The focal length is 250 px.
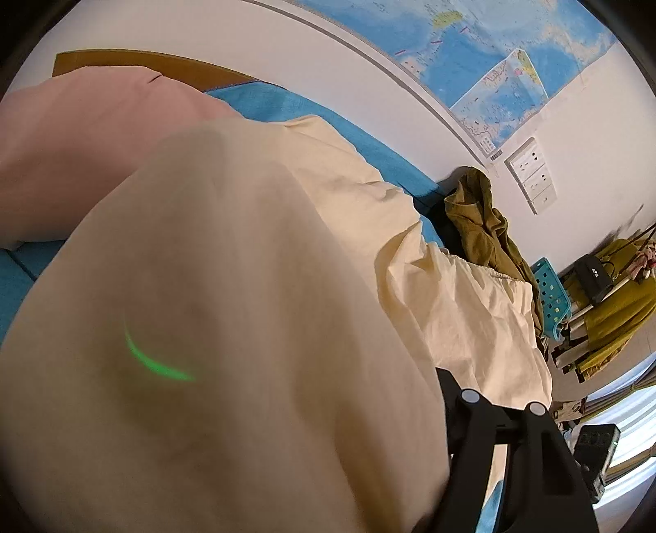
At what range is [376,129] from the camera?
0.316 metres

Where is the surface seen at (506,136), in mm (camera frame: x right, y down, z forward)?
(324, -260, 315)

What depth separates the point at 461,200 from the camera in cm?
36.7

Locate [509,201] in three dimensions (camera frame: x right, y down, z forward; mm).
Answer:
(420, -184, 453)

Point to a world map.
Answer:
(492, 61)

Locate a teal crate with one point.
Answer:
[553,295]

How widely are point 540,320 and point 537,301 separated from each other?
52mm

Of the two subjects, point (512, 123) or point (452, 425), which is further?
point (512, 123)

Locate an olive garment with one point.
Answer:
(479, 221)

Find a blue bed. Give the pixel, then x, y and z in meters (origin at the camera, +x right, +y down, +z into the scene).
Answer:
[356,135], at (0.040, -0.201, 0.309)

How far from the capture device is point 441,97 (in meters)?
0.267

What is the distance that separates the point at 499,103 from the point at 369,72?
228 mm

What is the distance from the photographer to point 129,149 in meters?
0.095

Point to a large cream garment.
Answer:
(254, 295)

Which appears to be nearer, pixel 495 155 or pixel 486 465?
pixel 486 465

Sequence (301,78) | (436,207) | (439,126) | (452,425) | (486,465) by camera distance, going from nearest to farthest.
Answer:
(486,465), (452,425), (301,78), (439,126), (436,207)

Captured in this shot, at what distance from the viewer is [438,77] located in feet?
0.786

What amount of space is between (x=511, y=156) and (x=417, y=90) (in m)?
0.251

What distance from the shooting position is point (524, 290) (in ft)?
1.054

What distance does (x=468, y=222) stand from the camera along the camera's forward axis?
0.343m

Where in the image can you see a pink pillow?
(82, 135)

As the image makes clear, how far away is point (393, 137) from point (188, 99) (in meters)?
0.289

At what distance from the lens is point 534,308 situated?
40.9cm
